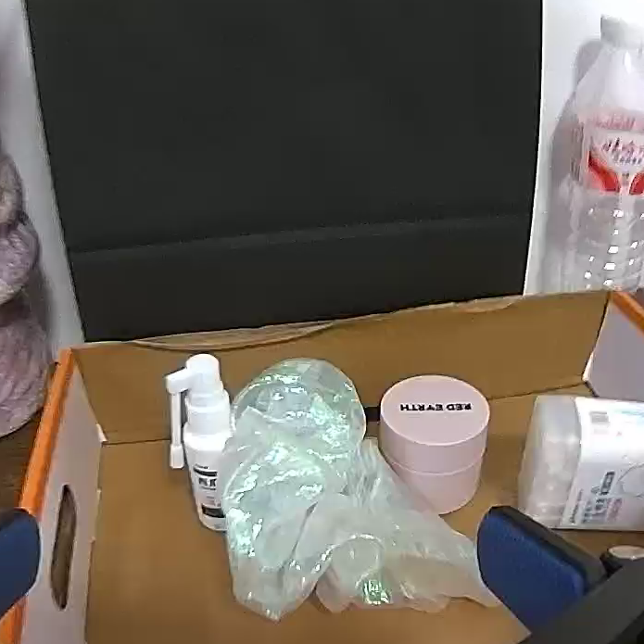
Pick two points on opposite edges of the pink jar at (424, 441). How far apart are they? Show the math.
Real span ≈ 5.3 cm
Opposite edges: (379, 435), (484, 451)
Apparent span = √((484 − 379)² + (451 − 435)²) = 106 px
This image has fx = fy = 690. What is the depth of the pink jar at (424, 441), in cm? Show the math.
Distance = focal length × real span ÷ apparent span = 690 × 5.3 ÷ 106 = 34.5 cm
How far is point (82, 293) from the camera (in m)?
0.362
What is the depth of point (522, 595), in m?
0.118
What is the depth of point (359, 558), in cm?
26.4
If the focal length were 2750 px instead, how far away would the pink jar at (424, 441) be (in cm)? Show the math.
Distance = focal length × real span ÷ apparent span = 2750 × 5.3 ÷ 106 = 137.5 cm
